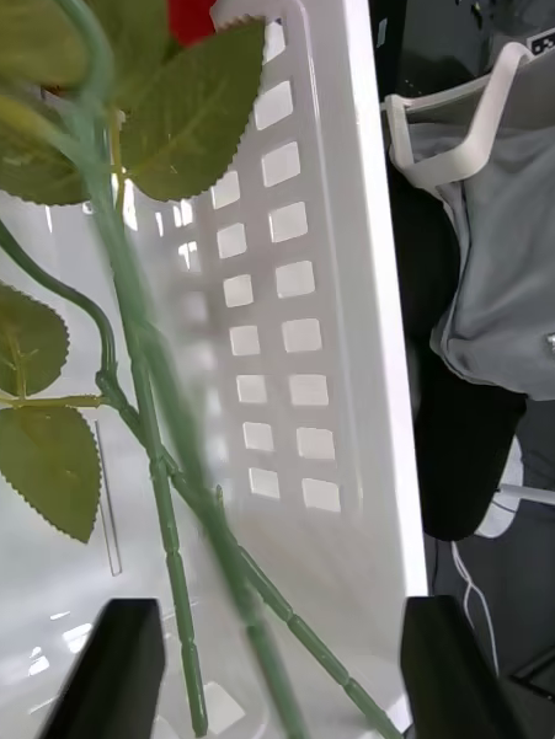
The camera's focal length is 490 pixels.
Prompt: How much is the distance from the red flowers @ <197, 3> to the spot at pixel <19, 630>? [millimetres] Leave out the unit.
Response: 282

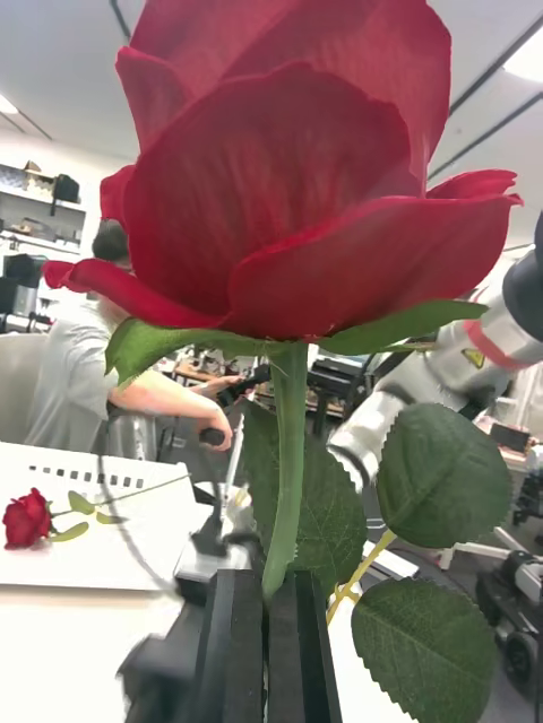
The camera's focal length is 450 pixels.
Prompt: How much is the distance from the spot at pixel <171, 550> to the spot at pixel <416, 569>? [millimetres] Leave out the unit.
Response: 1994

